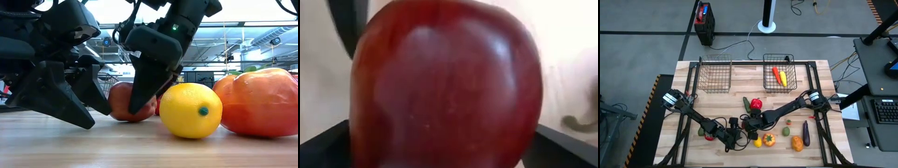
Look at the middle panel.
Does the dark red apple at column 444, row 99 fall at a range of less than 1.6 inches from the camera? no
Does the surface at column 446, row 80 fall at a range of less than 5 inches from the camera? yes
Does the surface at column 522, row 36 fall at a range of less than 7.3 inches from the camera? yes
Does the surface at column 498, row 120 fall at a range of less than 4 inches from the camera? yes
Does the surface at column 564, row 24 fall at a range of less than 2.5 inches from the camera? no
